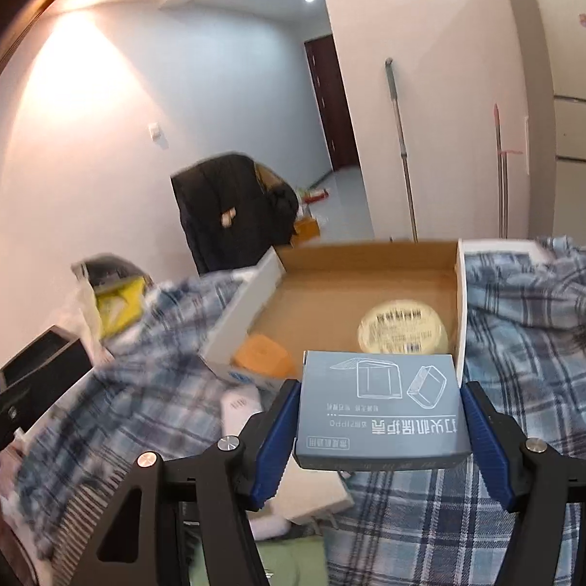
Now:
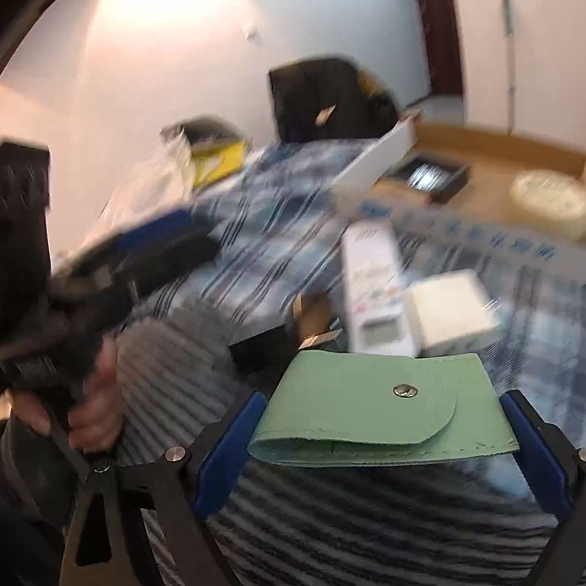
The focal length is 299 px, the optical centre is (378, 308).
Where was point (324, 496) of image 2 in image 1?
out of view
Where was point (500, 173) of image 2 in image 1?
[364, 294]
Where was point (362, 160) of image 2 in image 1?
[229, 318]
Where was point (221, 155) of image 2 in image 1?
[125, 296]
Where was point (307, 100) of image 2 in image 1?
[209, 204]
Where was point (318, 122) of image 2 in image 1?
[224, 224]
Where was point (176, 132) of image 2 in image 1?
[83, 271]
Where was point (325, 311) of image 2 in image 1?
hidden
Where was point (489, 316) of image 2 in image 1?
[338, 488]
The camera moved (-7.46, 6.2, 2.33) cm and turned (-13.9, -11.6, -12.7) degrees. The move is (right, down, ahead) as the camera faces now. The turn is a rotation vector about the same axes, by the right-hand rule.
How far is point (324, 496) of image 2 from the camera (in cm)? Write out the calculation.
Same point in image 1: out of view, so can't triangulate
Depth ≈ 10.6 cm
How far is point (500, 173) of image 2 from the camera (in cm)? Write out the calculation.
Same point in image 1: (364, 294)
Lens distortion: too large to triangulate
Depth ≈ 29.2 cm
